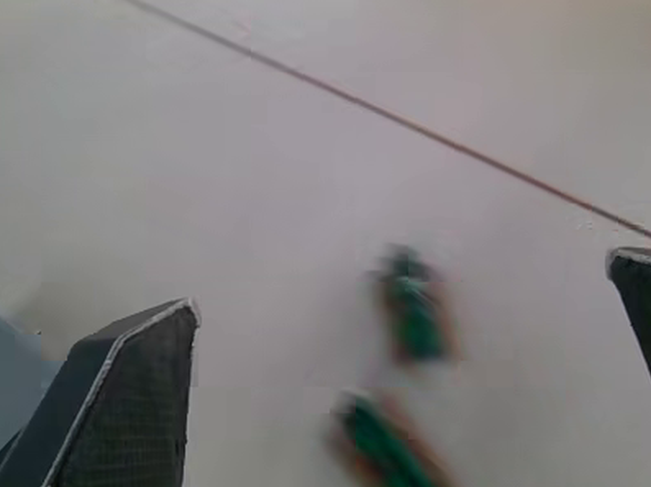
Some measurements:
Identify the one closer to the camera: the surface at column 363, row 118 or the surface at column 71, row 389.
It looks like the surface at column 71, row 389 is nearer.
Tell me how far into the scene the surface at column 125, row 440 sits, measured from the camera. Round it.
Close to 7 cm.
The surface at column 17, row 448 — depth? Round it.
6 cm from the camera.
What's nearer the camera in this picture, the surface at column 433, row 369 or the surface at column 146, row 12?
The surface at column 433, row 369 is closest.
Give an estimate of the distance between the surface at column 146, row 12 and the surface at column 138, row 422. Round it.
About 39 cm.
